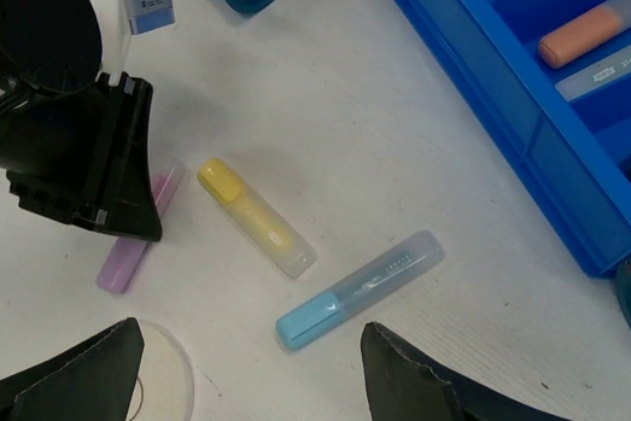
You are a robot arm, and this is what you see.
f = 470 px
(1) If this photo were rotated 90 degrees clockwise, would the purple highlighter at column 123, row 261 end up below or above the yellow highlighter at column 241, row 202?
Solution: Above
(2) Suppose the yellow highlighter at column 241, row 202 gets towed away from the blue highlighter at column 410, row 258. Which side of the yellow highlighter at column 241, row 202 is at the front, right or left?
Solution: Left
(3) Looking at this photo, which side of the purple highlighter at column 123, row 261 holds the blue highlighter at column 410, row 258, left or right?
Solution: Right
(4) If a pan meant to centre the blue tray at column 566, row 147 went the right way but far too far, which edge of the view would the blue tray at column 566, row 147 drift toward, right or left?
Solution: Left
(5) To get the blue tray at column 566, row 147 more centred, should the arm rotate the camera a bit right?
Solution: Yes
